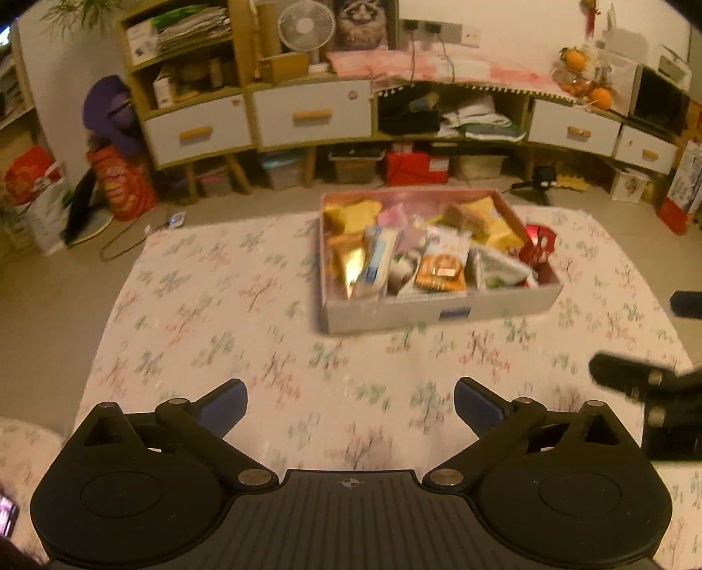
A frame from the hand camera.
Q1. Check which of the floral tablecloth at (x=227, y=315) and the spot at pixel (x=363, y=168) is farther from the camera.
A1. Of the floral tablecloth at (x=227, y=315) and the spot at pixel (x=363, y=168), the camera is farther from the spot at pixel (x=363, y=168).

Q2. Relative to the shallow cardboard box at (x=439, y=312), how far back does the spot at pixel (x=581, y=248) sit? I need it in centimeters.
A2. The spot at pixel (x=581, y=248) sits deeper in the scene than the shallow cardboard box at (x=439, y=312), by 9.3 centimetres.

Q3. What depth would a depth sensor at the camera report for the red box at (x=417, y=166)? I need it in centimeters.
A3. The red box at (x=417, y=166) sits 106.1 centimetres from the camera.

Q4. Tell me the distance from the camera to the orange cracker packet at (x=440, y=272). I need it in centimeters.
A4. The range from the camera to the orange cracker packet at (x=440, y=272) is 29.6 centimetres.

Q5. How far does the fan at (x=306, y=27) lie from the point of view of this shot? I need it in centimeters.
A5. The z-distance from the camera to the fan at (x=306, y=27) is 75.3 centimetres.

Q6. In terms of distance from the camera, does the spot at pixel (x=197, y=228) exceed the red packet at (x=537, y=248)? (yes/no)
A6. yes

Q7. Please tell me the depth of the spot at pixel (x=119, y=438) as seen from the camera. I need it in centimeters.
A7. The photo places the spot at pixel (x=119, y=438) at a depth of 6.5 centimetres.

